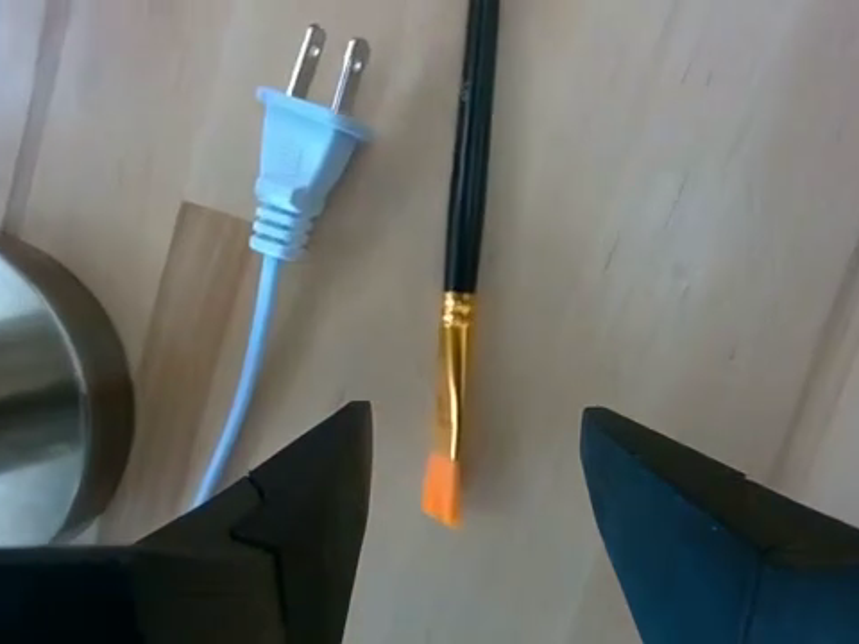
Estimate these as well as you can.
**Question:** Is the paintbrush near (464, 251) less than 10 cm away from the gripper tips or not? Reply YES or NO.
**Answer:** YES

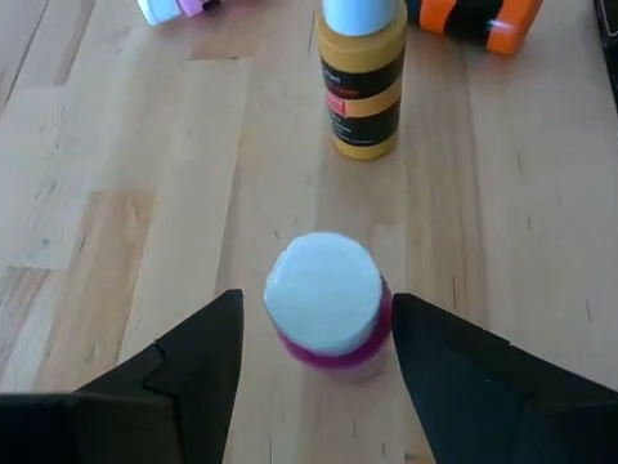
**Question:** Is the upright yellow bottle near (361, 80) less than 22 cm away from the gripper tips or not? Reply YES or NO.
**Answer:** YES

